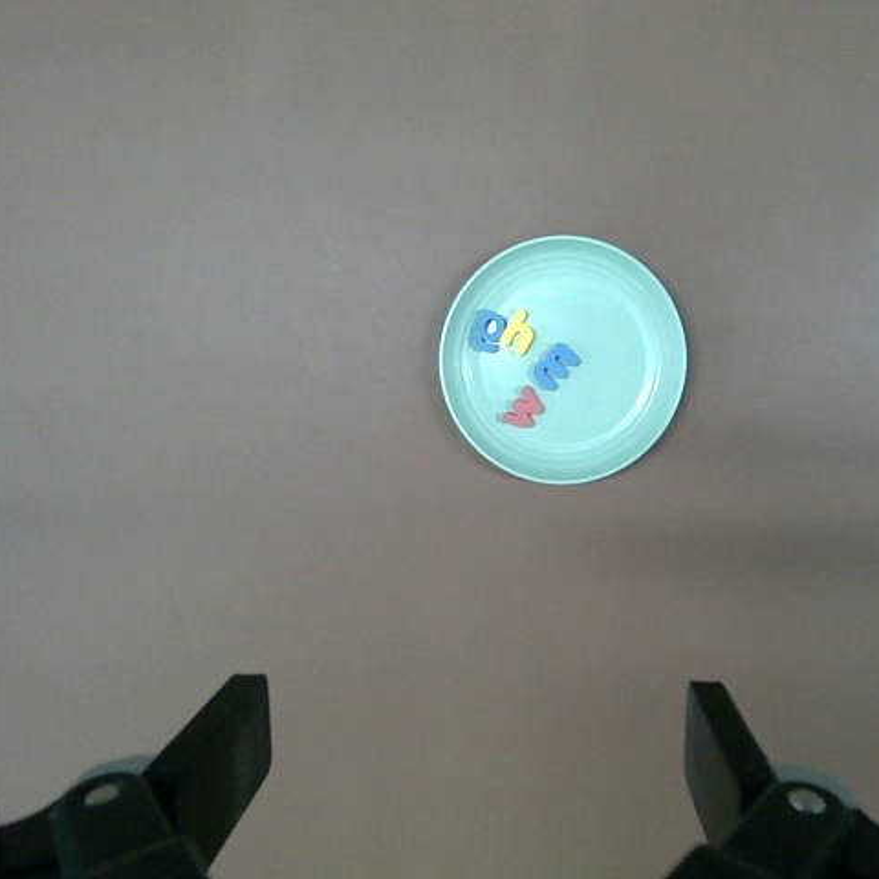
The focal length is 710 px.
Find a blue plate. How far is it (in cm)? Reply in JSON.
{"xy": [561, 337], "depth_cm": 59.1}
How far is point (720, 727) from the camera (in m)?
0.128
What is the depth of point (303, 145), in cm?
58.5
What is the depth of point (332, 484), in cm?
62.0
